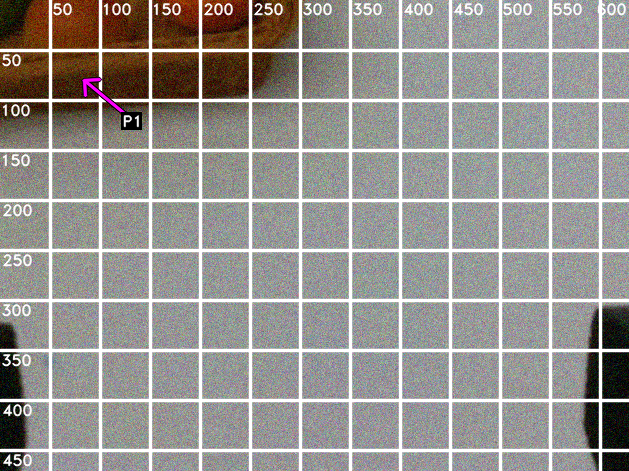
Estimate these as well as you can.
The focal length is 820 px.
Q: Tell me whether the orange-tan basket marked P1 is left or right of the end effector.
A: Left
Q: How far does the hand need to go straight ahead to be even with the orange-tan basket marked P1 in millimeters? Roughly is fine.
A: 409 millimeters
